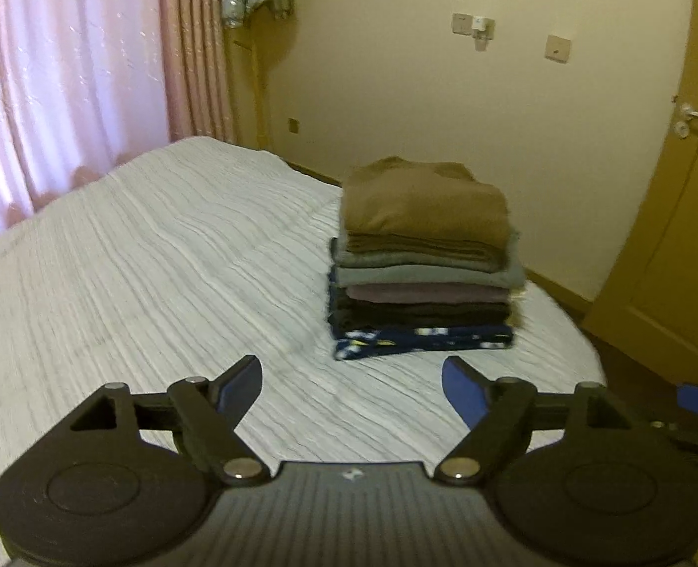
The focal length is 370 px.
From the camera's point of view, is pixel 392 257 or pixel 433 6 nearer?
pixel 392 257

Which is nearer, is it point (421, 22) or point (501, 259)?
point (501, 259)

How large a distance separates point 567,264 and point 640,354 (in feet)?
1.700

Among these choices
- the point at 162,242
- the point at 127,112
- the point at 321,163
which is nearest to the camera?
the point at 162,242

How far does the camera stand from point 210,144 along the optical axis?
134.9 cm

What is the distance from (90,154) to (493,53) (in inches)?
71.19

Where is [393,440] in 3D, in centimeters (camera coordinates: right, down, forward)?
(6.2, 22.3, 49.4)

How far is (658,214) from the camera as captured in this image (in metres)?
0.923

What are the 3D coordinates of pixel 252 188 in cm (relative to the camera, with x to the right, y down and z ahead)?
(-28.4, -27.8, 105.5)

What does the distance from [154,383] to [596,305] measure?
1.509 metres

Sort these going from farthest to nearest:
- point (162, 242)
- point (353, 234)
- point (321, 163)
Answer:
point (321, 163)
point (162, 242)
point (353, 234)

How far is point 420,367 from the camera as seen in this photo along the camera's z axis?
0.590m

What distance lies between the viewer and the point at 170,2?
1204 millimetres

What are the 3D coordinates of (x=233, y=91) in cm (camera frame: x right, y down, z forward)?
(-67.8, -111.2, 189.8)

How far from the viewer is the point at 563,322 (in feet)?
2.140

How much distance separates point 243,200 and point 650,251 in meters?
1.376

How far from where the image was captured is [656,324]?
42.76 inches

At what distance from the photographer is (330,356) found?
2.017 ft

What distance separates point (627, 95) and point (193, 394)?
55.55 inches

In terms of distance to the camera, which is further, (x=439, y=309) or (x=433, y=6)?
(x=433, y=6)

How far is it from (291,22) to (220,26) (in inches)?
15.09

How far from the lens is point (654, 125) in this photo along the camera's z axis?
849 mm

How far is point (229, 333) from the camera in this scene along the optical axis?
0.650 meters
